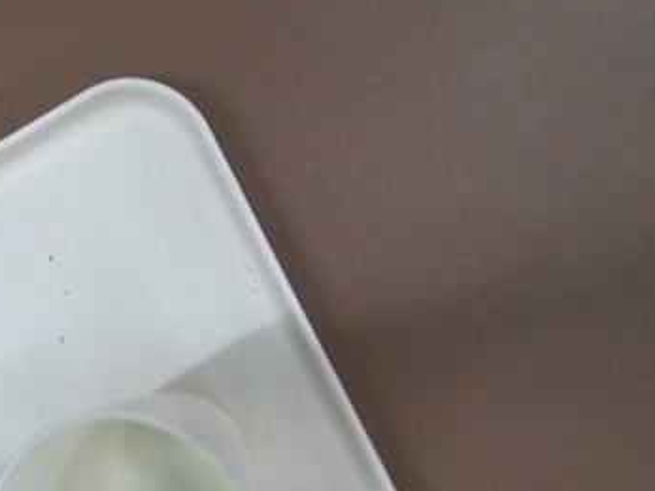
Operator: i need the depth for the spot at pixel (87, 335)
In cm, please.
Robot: That's 27.3 centimetres.
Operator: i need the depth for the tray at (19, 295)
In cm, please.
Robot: That's 27.4 centimetres.
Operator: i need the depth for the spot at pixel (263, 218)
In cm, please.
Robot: That's 27.5 centimetres.
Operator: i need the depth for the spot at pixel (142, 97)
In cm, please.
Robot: That's 27.0 centimetres.
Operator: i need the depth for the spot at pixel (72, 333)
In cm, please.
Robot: That's 27.3 centimetres.
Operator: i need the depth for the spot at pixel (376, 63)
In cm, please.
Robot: That's 27.6 centimetres.
